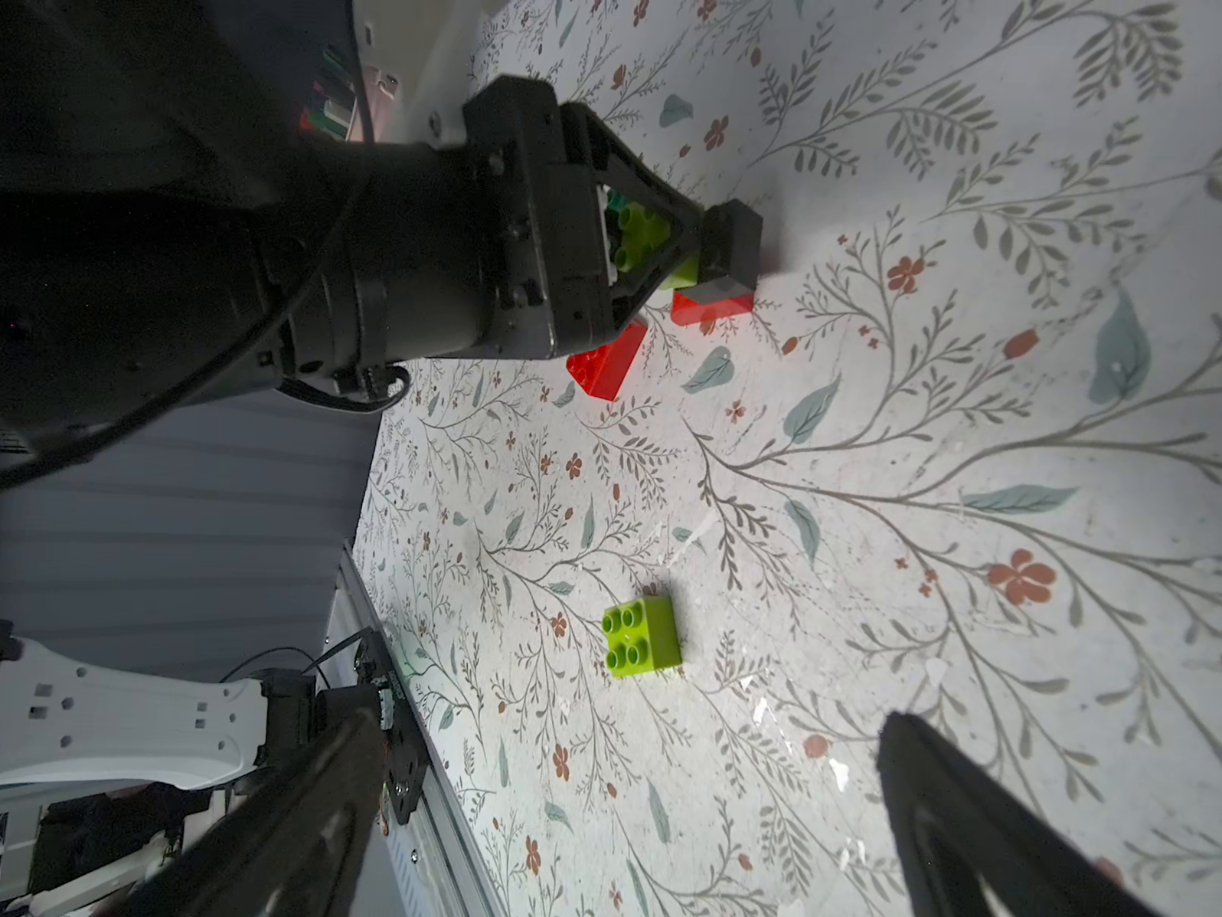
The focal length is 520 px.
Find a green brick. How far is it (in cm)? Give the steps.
Position in the image: (636, 623)
Endpoints: (608, 642), (675, 629)
Apparent size = √((675 − 608)² + (642 − 629)²) = 68 px
Physical size ≈ 3.5 cm
Distance from the camera = focal length × physical size ÷ apparent size = 520 × 3.5 ÷ 68 = 26.8 cm
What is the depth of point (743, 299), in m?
0.24
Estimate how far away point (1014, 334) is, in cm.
16.8
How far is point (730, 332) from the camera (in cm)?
25.9
